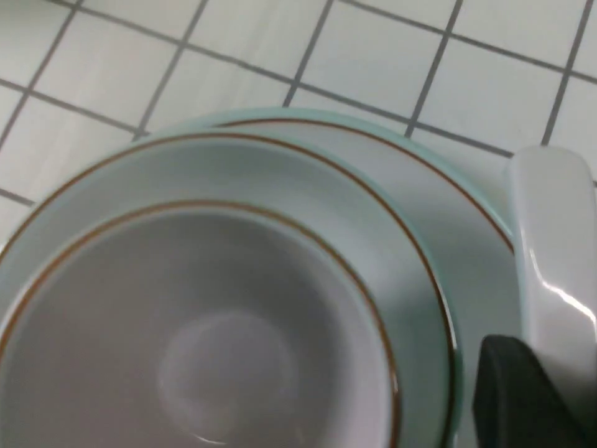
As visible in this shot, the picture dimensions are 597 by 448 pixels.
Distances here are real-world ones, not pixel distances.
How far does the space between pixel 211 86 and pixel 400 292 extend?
0.360ft

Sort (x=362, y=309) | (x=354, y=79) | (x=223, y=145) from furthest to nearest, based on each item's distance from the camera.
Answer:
(x=354, y=79) → (x=223, y=145) → (x=362, y=309)

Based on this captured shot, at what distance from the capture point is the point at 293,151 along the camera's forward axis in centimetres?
18.5

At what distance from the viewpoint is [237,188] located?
0.188m

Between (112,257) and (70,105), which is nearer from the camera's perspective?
(112,257)

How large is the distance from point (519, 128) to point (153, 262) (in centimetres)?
13.7

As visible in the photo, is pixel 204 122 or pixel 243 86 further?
pixel 243 86

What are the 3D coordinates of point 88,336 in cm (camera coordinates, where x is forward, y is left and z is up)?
(18.0, 6.4, -3.5)

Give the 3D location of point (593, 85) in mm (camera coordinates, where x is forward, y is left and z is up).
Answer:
(204, -110, 52)

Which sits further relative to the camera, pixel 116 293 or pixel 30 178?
pixel 30 178

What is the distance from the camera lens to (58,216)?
0.621 feet

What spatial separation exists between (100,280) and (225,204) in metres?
0.045

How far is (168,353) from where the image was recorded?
0.182 metres

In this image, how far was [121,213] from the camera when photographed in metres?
0.189

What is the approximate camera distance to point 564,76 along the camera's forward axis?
0.206 meters

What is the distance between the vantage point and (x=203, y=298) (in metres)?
0.183

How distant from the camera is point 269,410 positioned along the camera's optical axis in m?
0.177

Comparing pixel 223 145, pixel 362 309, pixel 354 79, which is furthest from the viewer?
pixel 354 79

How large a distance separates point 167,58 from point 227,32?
0.025 metres

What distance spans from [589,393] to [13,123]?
21.5 cm

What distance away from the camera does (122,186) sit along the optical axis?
0.191 m

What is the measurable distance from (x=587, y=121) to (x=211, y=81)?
142 millimetres

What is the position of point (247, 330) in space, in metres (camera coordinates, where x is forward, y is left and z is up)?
(0.180, 0.016, -0.034)
